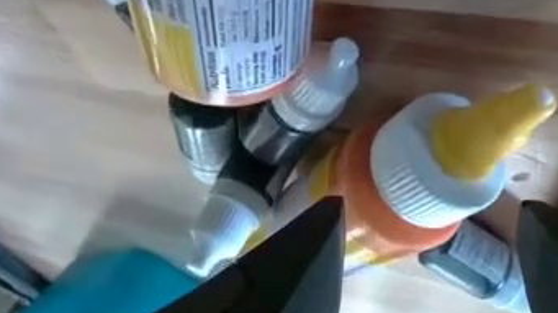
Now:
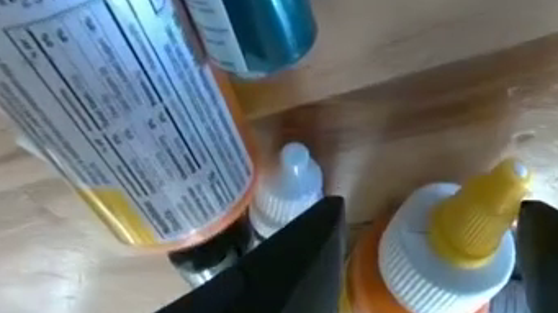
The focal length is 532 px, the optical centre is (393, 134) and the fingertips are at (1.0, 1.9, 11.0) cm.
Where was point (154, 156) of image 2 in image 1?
[242, 11]
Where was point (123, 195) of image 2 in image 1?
[192, 38]
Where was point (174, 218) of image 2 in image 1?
[227, 76]
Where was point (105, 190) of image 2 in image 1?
[177, 28]
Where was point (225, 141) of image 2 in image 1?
[301, 18]
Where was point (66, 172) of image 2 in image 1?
out of view
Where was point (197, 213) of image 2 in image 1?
[249, 78]
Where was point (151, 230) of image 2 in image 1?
[200, 79]
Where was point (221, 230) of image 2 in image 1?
[255, 102]
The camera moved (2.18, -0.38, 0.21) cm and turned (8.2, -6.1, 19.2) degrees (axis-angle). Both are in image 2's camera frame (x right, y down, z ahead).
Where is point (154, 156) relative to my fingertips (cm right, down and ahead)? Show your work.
Match in image 1: (242, 11)
Lens distortion: small
Without the rotation = (242, 11) rotated by (-8.2, 6.1, -19.2) degrees = (285, 135)
Shift in x = 285 − 154 = 131 px
Pixels from centre = 285 − 393 = -108 px
Depth = (focal length × move right − pixels from centre × move ahead) ÷ shift = (532 × 2.18 − (-108) × 0.21) ÷ 131 = (1159.76 − (-22.68)) ÷ 131 = 1182.44 ÷ 131 = 9.0 cm
Right of the camera = (x − centre x) × depth ÷ focal length = (154 − 393) × 9.0 ÷ 532 = -4.0 cm
Down from the camera = (y − centre y) × depth ÷ focal length = (156 − 134) × 9.0 ÷ 532 = 0.4 cm
Offset = (right, down, depth) − fingertips = (-4.0, 0.4, 9.0) − (1.0, 1.9, 11.0) = (-5.0, -1.5, -2.0) cm
Would closing now pinch that exact spot? no
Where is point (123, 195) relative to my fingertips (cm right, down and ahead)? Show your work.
Match in image 1: (192, 38)
Lens distortion: small
Without the rotation = (192, 38) rotated by (-8.2, 6.1, -19.2) degrees = (248, 175)
Shift in x = 248 − 123 = 125 px
Pixels from centre = 248 − 393 = -145 px
Depth = (focal length × move right − pixels from centre × move ahead) ÷ shift = (532 × 2.18 − (-145) × 0.21) ÷ 125 = (1159.76 − (-30.45)) ÷ 125 = 1190.21 ÷ 125 = 9.5 cm
Right of the camera = (x − centre x) × depth ÷ focal length = (123 − 393) × 9.5 ÷ 532 = -4.8 cm
Down from the camera = (y − centre y) × depth ÷ focal length = (195 − 134) × 9.5 ÷ 532 = 1.1 cm
Offset = (right, down, depth) − fingertips = (-4.8, 1.1, 9.5) − (1.0, 1.9, 11.0) = (-5.8, -0.8, -1.5) cm
Would closing now pinch that exact spot? no
